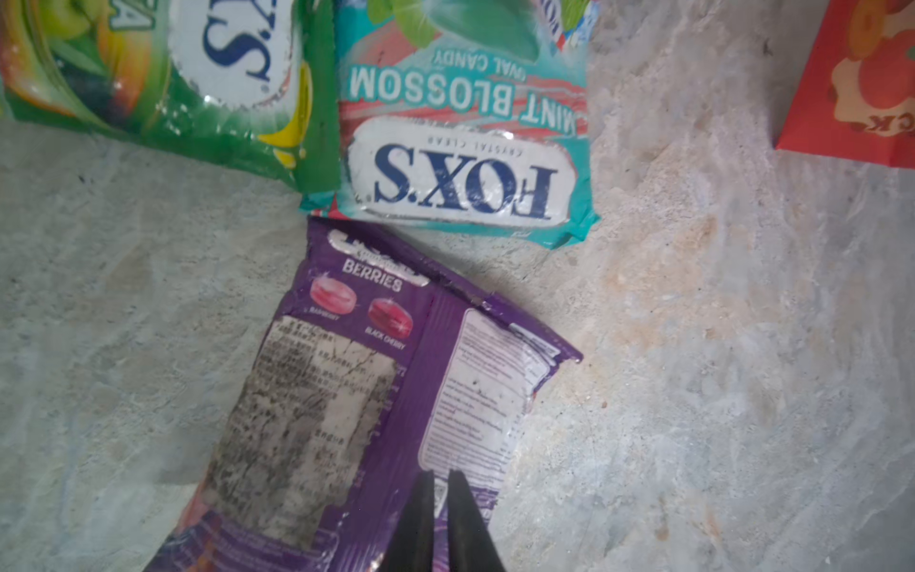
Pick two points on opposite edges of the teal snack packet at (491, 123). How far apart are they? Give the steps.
Physical size ≈ 10.2 cm
Edge pixels: (340, 123), (586, 123)
Apparent size = 586 − 340 = 246 px
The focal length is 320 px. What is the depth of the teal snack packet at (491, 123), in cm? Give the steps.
Depth = focal length × physical size ÷ apparent size = 320 × 10.2 ÷ 246 = 13.3 cm
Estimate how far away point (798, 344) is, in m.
0.224
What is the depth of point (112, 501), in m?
0.128
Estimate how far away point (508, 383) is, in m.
0.137
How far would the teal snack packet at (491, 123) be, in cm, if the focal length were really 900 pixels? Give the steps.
Depth = focal length × physical size ÷ apparent size = 900 × 10.2 ÷ 246 = 37.3 cm
